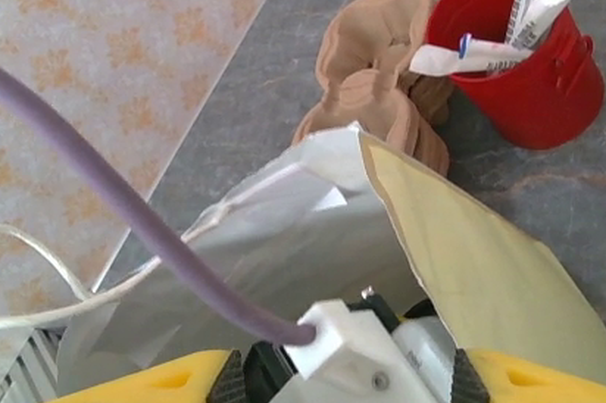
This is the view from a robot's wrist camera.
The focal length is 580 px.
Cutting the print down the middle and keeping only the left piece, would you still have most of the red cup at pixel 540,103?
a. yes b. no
b
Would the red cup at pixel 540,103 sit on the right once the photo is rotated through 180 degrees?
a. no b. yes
a
